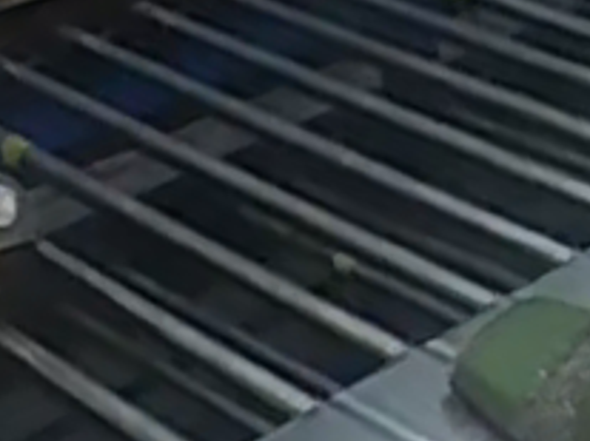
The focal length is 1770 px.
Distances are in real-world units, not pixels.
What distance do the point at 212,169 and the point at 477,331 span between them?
9.61 inches

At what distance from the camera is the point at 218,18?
1.168 m

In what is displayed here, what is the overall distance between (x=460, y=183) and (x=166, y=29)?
0.261m

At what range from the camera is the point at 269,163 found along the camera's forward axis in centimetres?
100.6

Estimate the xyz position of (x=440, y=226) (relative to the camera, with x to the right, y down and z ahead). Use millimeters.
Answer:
(75, 3, 937)

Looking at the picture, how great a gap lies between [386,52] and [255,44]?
0.277 feet

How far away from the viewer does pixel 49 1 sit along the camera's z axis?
1.157 m

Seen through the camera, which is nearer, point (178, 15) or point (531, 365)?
point (531, 365)

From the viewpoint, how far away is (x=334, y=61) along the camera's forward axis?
3.736 feet

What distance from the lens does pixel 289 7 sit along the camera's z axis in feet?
3.929

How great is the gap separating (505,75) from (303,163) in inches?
7.30

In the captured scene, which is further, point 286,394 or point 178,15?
point 178,15

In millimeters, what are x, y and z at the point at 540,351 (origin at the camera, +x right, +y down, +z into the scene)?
(105, 56, 777)

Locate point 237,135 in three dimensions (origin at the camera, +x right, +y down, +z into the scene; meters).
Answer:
(-0.033, -0.049, 1.027)

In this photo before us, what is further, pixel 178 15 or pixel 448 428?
pixel 178 15

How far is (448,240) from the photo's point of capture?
922 millimetres

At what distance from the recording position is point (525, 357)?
2.551 ft

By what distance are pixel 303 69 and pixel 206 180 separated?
0.161 meters

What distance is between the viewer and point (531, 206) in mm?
962

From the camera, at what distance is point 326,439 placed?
0.756 meters

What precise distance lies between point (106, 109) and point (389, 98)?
173 mm
